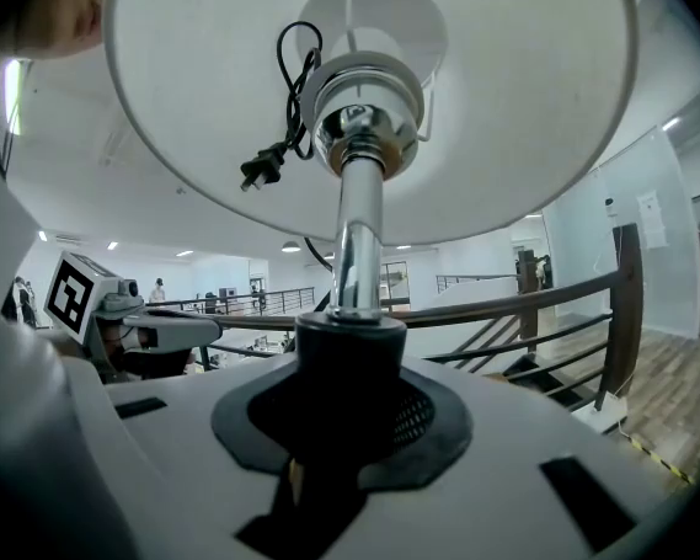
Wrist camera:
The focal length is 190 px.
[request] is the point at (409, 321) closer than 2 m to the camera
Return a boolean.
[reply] True
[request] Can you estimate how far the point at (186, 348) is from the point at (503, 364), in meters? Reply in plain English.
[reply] Straight-line distance, the point at (503, 364) to the point at (186, 348): 3.22 m.
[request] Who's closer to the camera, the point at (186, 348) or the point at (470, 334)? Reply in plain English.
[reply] Between the point at (470, 334) and the point at (186, 348), the nearer to the camera turns out to be the point at (186, 348).
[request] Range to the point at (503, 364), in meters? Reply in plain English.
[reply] The photo places the point at (503, 364) at a depth of 2.07 m.
